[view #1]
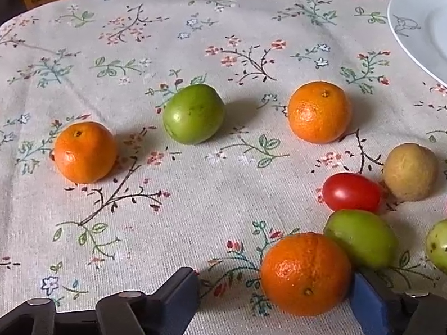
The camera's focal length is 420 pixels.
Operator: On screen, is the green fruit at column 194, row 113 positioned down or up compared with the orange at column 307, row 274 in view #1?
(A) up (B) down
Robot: (A)
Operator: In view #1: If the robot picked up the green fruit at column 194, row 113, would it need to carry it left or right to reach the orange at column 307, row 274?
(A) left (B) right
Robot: (B)
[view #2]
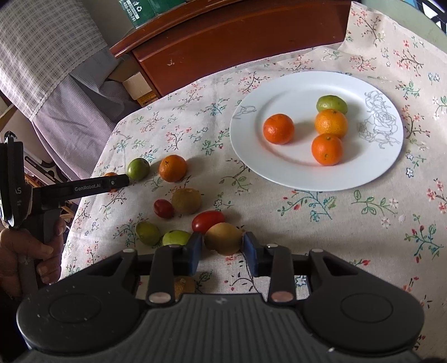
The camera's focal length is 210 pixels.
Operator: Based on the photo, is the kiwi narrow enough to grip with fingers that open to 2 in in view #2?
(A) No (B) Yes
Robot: (B)
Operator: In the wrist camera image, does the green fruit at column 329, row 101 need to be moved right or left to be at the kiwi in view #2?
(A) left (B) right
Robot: (A)
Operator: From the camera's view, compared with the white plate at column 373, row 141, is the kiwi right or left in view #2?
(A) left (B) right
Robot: (A)
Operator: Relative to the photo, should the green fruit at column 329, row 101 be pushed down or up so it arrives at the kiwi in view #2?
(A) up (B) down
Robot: (B)
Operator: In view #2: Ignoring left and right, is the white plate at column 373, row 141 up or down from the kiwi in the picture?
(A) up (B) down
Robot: (A)
